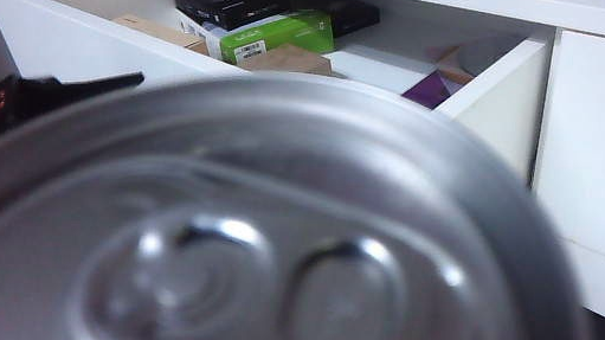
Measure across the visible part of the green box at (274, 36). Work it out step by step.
Real size ≈ 12.9 cm
Edge pixels: (221, 43), (330, 29)
Size in pixels = sqrt((330 - 221)^2 + (43 - 29)^2) = 110 px
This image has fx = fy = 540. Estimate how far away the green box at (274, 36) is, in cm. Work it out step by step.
Distance from the camera = focal length * real size / size in pixels = 540 * 12.9 / 110 = 63.3 cm
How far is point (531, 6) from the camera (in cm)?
40.4
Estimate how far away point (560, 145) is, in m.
0.444
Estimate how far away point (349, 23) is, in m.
0.662
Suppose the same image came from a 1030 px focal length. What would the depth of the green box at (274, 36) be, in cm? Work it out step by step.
Distance from the camera = focal length * real size / size in pixels = 1030 * 12.9 / 110 = 120.8 cm
